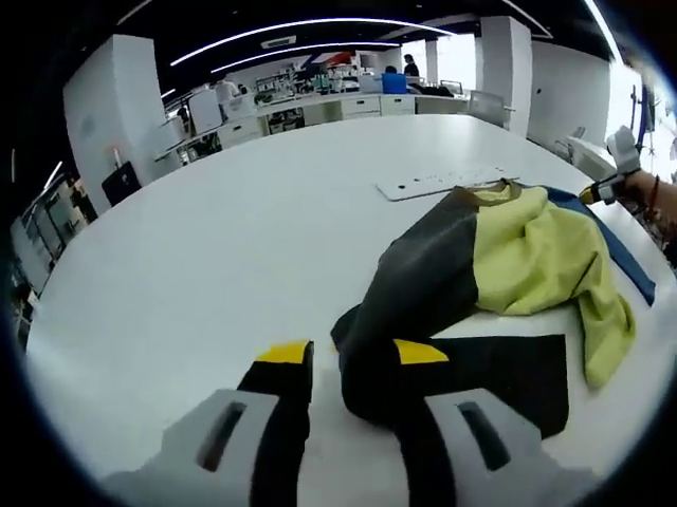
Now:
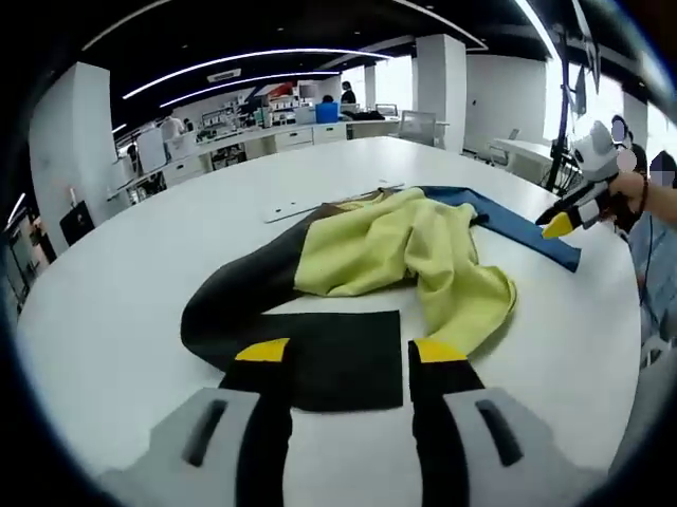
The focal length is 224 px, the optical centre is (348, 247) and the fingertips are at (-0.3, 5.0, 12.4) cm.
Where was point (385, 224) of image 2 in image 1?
[542, 232]
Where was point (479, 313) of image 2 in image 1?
[612, 343]
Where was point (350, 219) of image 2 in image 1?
[507, 219]
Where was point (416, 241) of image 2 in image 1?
[596, 266]
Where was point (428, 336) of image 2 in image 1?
[586, 365]
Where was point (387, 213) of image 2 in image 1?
[536, 217]
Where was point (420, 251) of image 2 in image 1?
[596, 276]
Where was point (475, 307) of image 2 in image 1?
[611, 336]
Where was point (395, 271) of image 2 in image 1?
[563, 291]
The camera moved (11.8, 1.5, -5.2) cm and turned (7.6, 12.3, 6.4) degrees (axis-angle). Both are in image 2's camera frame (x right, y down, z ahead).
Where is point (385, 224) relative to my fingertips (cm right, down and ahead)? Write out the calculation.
Match in image 1: (542, 232)
Lens distortion: too large to triangulate
Depth by eye ≈ 25.6 cm
Right of the camera = (x - centre x) * depth / focal length = (385 - 348) * 25.6 / 224 = 4.2 cm
Down from the camera = (y - centre y) * depth / focal length = (224 - 247) * 25.6 / 224 = -2.6 cm
From the fingertips = (right, down, depth) - fingertips = (4.2, -2.6, 25.6) - (-0.3, 5.0, 12.4) = (4.5, -7.6, 13.2) cm
If I closed now, would that point be between the fingertips? no
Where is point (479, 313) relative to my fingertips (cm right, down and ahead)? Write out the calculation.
Match in image 1: (612, 343)
Lens distortion: too large to triangulate
Depth by eye ≈ 16.1 cm
Right of the camera ≈ 11.2 cm
Down from the camera ≈ 5.6 cm
From the fingertips = (right, down, depth) - fingertips = (11.2, 5.6, 16.1) - (-0.3, 5.0, 12.4) = (11.5, 0.6, 3.7) cm
If I closed now, would that point be between the fingertips? no
